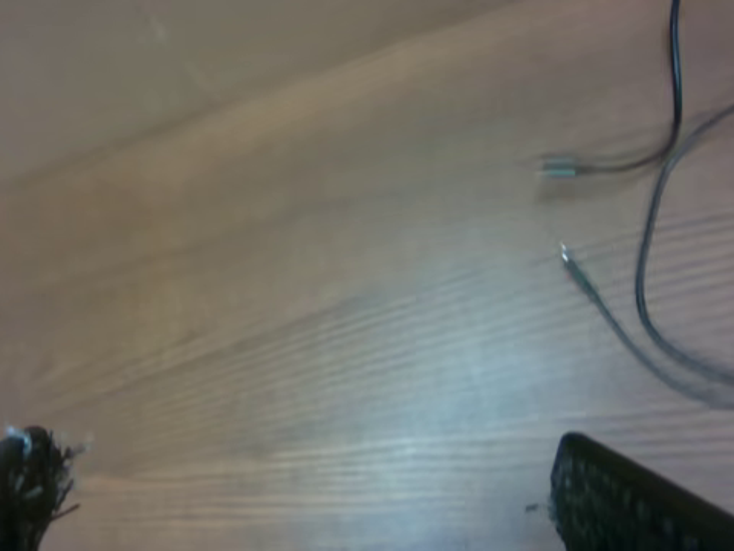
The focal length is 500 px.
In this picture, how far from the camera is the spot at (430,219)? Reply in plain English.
That's 44 centimetres.
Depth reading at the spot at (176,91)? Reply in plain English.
About 52 centimetres.
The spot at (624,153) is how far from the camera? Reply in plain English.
Looks like 42 centimetres.
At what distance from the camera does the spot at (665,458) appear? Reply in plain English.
Roughly 35 centimetres.
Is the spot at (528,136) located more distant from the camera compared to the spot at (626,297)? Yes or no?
yes
